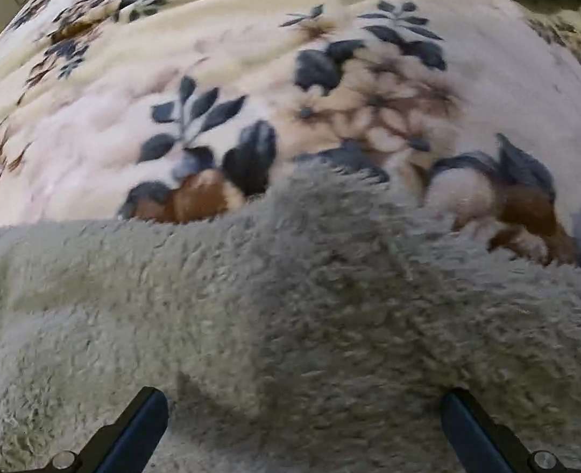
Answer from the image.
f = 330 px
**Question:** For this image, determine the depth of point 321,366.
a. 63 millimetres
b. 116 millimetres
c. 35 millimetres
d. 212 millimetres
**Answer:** b

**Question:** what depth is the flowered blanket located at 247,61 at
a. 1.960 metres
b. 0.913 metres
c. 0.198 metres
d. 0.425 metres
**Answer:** c

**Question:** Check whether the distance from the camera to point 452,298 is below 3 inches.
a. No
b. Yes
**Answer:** a

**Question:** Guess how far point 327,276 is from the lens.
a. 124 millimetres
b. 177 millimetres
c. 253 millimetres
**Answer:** a

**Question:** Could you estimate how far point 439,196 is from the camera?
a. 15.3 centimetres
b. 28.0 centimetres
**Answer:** a

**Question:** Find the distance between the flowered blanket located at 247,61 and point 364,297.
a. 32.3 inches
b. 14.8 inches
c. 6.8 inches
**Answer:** c

